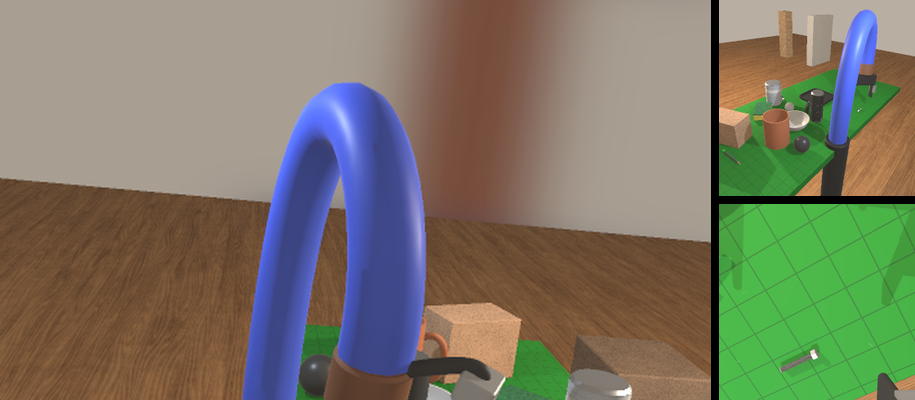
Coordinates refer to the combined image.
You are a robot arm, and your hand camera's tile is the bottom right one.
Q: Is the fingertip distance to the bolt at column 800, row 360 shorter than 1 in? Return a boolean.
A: False
